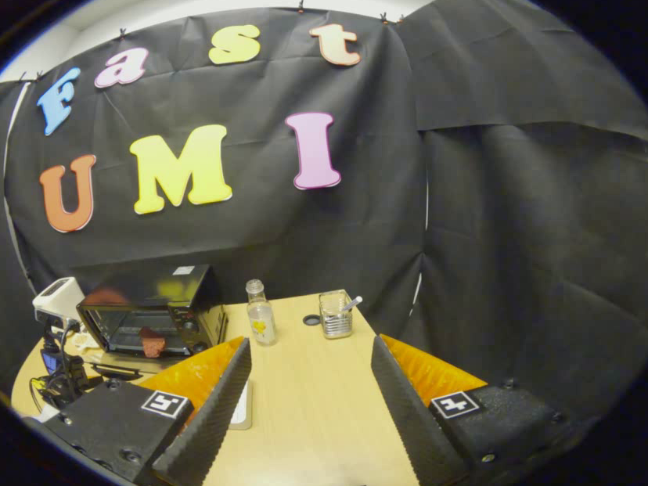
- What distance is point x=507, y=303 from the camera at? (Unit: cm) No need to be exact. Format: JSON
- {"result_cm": 59}
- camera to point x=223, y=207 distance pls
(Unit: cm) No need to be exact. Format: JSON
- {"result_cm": 75}
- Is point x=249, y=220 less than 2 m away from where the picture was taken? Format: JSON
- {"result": true}
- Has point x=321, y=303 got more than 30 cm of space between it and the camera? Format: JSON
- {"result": true}
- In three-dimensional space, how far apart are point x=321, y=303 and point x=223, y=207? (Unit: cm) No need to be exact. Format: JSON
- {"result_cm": 46}
